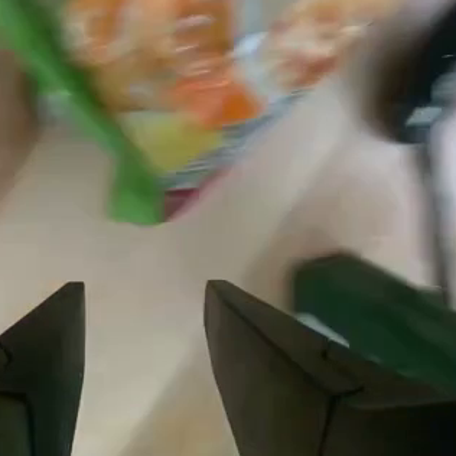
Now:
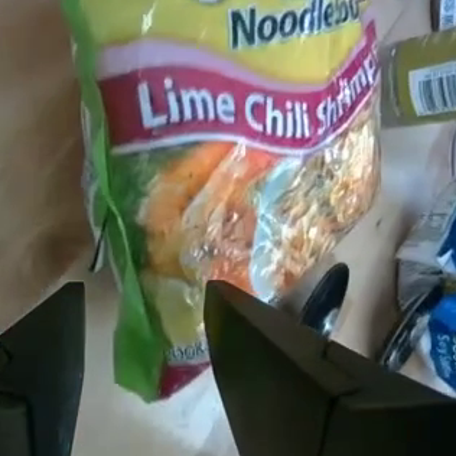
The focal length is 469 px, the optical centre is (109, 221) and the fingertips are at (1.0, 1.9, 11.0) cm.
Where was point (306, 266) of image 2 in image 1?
[349, 36]
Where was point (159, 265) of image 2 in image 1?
[113, 104]
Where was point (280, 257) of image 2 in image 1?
[291, 43]
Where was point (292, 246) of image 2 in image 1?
[312, 19]
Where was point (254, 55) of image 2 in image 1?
out of view
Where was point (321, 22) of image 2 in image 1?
out of view
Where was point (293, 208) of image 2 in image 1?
out of view
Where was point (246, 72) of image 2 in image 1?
out of view
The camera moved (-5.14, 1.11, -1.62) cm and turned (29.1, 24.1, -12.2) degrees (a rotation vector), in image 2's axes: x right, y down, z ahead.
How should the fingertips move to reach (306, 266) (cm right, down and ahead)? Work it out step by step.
Match in image 1: (349, 36)
Lens distortion: small
Corrected for the turn = (349, 36) rotated by (-29.1, -24.1, 12.2) degrees = (131, 318)
Disparity in x = 131 - 306 = -175 px
Pixels from centre = 131 - 109 = 22 px
Depth = (focal length × move right - pixels from centre × move ahead) / disparity = (469 × (-5.14) - 22 × (-1.62)) / (-175) = (-2410.66 - (-35.64)) / (-175) = -2375.02 / (-175) = 13.6 cm
Right of the camera = (x - centre x) × depth / focal length = (306 - 109) × 13.6 / 469 = 5.7 cm
Down from the camera = (y - centre y) × depth / focal length = (266 - 221) × 13.6 / 469 = 1.3 cm
From the fingertips = (right, down, depth) - fingertips = (5.7, 1.3, 13.6) - (1.0, 1.9, 11.0) = (4.7, -0.6, 2.6) cm
Would the fingertips close on that exact spot? no
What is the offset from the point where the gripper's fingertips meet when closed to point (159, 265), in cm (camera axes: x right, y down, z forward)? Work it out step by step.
Match in image 1: (113, 104)
Lens distortion: small
Corrected for the turn = (113, 104) rotated by (-29.1, -24.1, 12.2) degrees = (-99, 330)
Disparity in x = -99 - 159 = -258 px
Pixels from centre = -99 - 109 = -208 px
Depth = (focal length × move right - pixels from centre × move ahead) / disparity = (469 × (-5.14) - (-208) × (-1.62)) / (-258) = (-2410.66 - 336.96) / (-258) = -2747.62 / (-258) = 10.6 cm
Right of the camera = (x - centre x) × depth / focal length = (159 - 109) × 10.6 / 469 = 1.1 cm
Down from the camera = (y - centre y) × depth / focal length = (265 - 221) × 10.6 / 469 = 1.0 cm
From the fingertips = (right, down, depth) - fingertips = (1.1, 1.0, 10.6) - (1.0, 1.9, 11.0) = (0.1, -0.9, -0.4) cm
Would the fingertips close on that exact spot? yes
